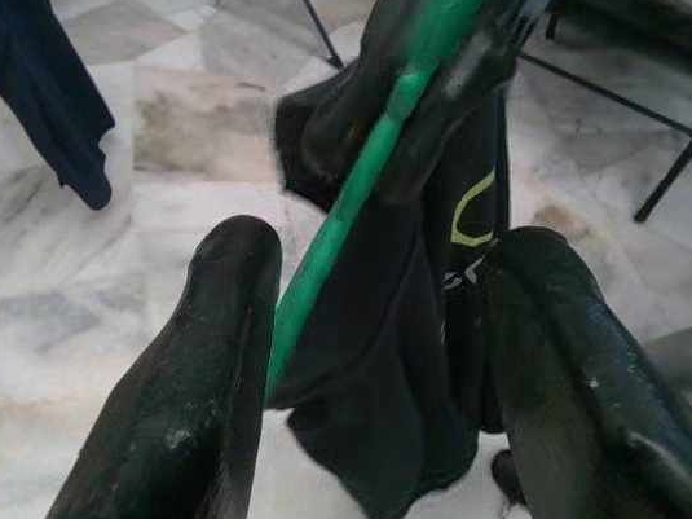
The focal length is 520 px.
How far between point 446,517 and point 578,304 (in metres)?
0.79

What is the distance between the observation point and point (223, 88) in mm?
1172

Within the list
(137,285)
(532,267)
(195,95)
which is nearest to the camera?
(532,267)

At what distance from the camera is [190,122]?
112.0 centimetres

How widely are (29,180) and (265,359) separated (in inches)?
46.01

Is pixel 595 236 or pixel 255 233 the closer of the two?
pixel 255 233

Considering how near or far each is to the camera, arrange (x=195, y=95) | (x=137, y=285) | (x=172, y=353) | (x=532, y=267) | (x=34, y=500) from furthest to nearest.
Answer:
(x=195, y=95)
(x=137, y=285)
(x=34, y=500)
(x=532, y=267)
(x=172, y=353)

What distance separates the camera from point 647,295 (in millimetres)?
943

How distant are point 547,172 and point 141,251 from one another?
2.721 ft

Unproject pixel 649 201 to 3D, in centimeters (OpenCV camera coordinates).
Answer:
(58.2, -11.2, 99.3)

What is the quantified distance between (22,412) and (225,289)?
0.93 metres

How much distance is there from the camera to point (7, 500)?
0.76 m

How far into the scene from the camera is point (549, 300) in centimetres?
7.5

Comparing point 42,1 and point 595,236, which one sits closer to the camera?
point 42,1

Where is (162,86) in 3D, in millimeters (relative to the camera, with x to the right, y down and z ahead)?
(-422, -398, 1170)

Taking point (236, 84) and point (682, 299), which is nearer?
point (682, 299)

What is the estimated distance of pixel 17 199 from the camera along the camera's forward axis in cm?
101.8

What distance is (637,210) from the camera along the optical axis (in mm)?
1034

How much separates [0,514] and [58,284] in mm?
372

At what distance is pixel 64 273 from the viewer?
3.086ft

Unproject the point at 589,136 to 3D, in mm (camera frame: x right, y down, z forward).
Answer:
(532, -269, 1130)

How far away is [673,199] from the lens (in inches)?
41.22

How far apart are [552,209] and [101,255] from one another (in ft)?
2.88
